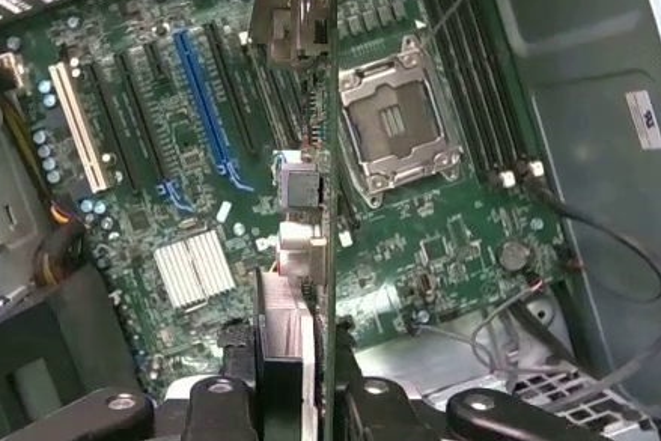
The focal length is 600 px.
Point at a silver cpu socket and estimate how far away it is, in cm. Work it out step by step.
Position in the image: (401, 134)
Opposite edges: (369, 64), (413, 179)
Span in pixels = √((413 - 369)² + (179 - 64)²) = 123 px
True span ≈ 8.3 cm
Depth = focal length × true span / span in pixels = 600 × 8.3 / 123 = 40.5 cm
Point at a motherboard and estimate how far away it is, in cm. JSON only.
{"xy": [164, 119], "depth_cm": 39.4}
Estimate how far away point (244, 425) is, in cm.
9.3
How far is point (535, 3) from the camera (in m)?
0.359
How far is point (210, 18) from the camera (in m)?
0.392
